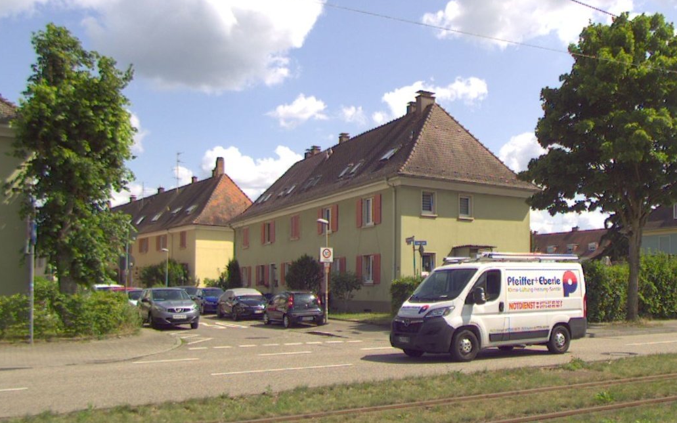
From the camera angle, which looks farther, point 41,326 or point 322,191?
point 322,191

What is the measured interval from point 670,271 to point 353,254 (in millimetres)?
15878

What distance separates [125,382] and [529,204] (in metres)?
20.1

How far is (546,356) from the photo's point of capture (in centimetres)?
1350

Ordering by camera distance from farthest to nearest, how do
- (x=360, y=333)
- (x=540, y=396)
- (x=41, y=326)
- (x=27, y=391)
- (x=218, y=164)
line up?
1. (x=218, y=164)
2. (x=360, y=333)
3. (x=41, y=326)
4. (x=27, y=391)
5. (x=540, y=396)

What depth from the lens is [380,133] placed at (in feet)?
123

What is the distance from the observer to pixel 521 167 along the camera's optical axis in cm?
2871

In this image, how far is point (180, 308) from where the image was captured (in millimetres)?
24950

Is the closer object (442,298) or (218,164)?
(442,298)

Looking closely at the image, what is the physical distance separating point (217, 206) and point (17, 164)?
3754 centimetres

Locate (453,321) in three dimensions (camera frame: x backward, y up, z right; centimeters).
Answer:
(-1383, -232, 252)

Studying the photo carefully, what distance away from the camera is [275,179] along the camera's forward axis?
5092cm

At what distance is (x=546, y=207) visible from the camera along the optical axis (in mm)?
25998

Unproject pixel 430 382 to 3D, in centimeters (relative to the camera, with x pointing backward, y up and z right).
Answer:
(-942, -245, 138)

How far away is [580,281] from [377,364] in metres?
6.21

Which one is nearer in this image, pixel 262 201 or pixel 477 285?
pixel 477 285

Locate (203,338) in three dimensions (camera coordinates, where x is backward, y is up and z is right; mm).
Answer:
(-20311, -3806, -4167)

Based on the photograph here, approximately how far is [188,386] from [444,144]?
80.5 feet

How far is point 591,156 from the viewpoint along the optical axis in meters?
27.3

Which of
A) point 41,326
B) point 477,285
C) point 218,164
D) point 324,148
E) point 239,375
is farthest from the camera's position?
point 218,164

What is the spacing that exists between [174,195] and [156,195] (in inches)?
259

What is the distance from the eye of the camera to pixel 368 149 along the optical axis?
121 ft

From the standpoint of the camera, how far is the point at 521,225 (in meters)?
33.3
